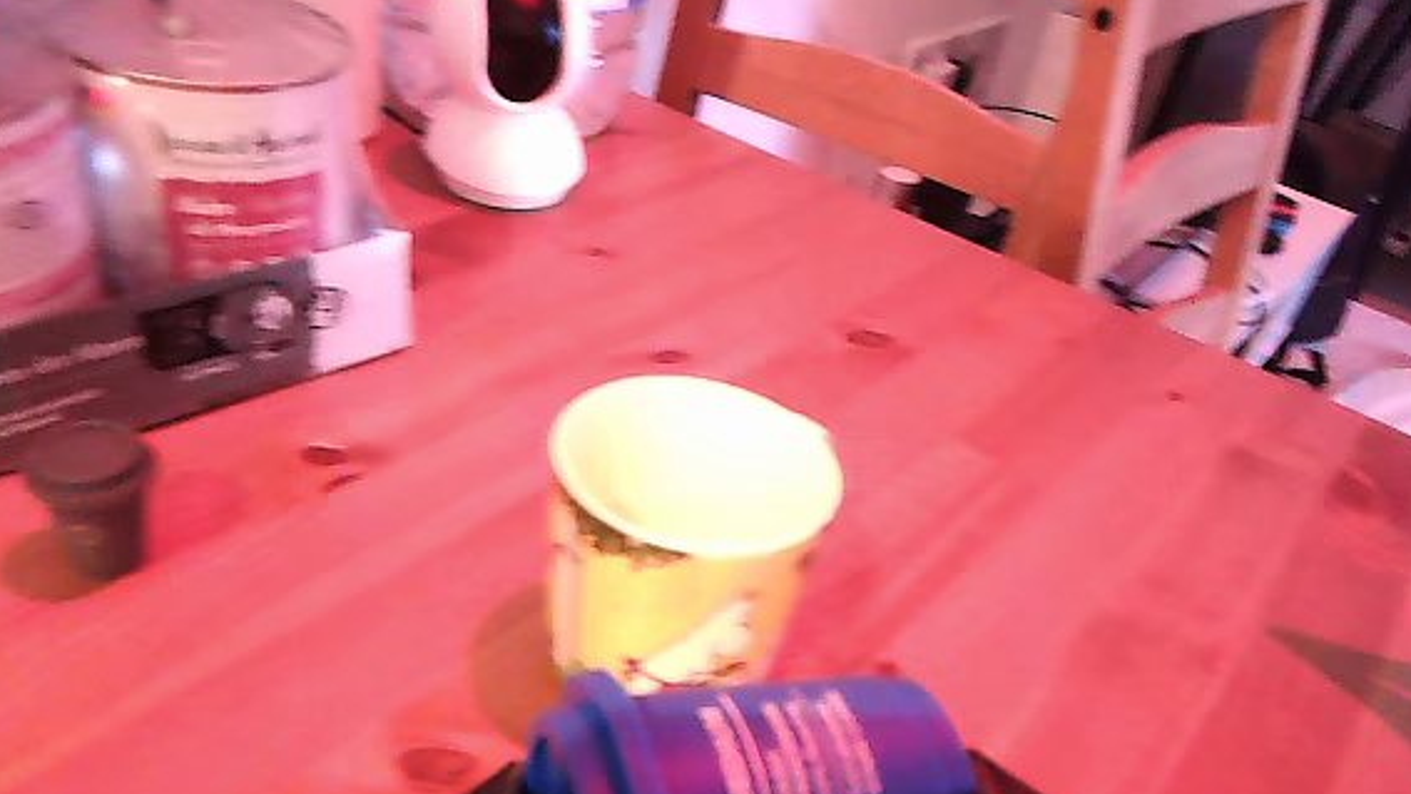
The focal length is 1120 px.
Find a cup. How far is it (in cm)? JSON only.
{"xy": [695, 489], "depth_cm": 36.1}
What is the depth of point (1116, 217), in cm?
70.4
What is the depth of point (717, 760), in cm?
11.1
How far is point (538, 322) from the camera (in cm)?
51.3
